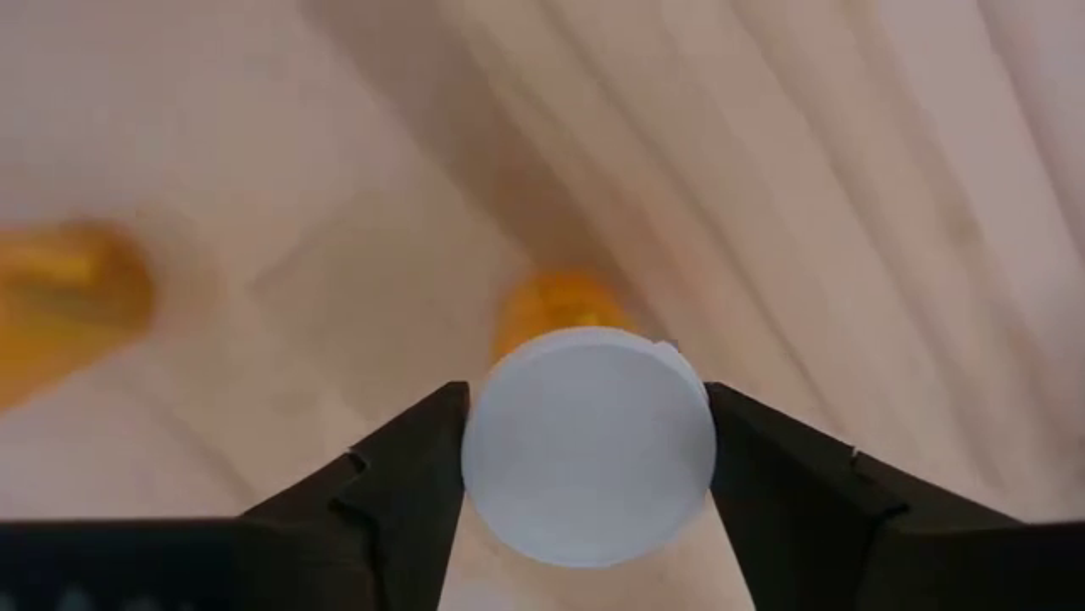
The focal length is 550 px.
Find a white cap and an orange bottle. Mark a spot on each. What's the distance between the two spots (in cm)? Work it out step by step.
White cap: at (589, 438), depth ≈ 9.3 cm
Orange bottle: at (77, 289), depth ≈ 15.1 cm
Gap in the image plane ≈ 13.9 cm
Depth gap = 15.1 - 9.3 = 5.8 cm
Distance = sqrt(gap in the image plane^2 + depth gap^2) = sqrt(13.9^2 + 5.8^2) = 15.1 cm
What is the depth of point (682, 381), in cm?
9.1
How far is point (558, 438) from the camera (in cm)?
9.3
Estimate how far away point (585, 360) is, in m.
0.090
